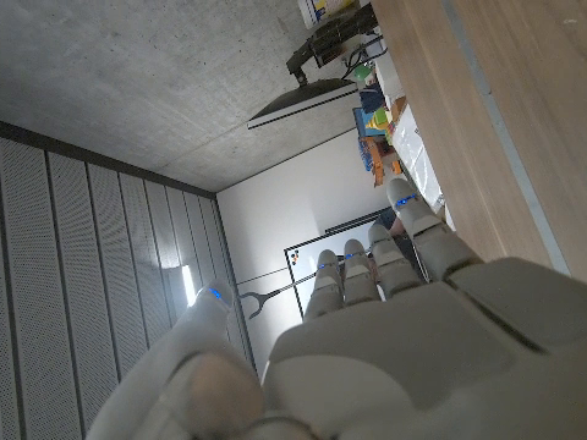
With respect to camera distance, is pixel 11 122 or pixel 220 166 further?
pixel 220 166

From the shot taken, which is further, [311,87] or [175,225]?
[175,225]

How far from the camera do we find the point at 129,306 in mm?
1482

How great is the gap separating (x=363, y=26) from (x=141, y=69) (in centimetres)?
104.9

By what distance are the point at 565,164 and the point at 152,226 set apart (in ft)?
6.602

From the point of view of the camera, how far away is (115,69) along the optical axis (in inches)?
46.47

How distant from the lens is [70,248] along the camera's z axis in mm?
1303

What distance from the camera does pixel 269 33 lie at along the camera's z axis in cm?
128.6

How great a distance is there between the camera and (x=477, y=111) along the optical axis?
0.908 feet

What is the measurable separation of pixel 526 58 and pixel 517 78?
1.8 centimetres

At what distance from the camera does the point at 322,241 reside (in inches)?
80.75

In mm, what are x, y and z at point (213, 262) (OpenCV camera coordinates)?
(-701, 341, 2328)

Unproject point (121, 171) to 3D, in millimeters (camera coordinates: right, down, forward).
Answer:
(-1126, -287, 1757)

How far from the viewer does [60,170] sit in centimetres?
139.5

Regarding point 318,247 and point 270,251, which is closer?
point 318,247

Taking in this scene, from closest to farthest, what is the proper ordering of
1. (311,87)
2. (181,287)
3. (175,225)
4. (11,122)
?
(311,87), (11,122), (181,287), (175,225)

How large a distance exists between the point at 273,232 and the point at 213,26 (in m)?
1.581

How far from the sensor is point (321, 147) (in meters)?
2.432

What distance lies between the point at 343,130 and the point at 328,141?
14.8cm

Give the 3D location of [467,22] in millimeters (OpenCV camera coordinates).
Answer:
(149, -155, 245)

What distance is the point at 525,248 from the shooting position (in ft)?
0.876

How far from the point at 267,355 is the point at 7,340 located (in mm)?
1761

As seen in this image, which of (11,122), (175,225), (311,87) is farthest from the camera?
(175,225)
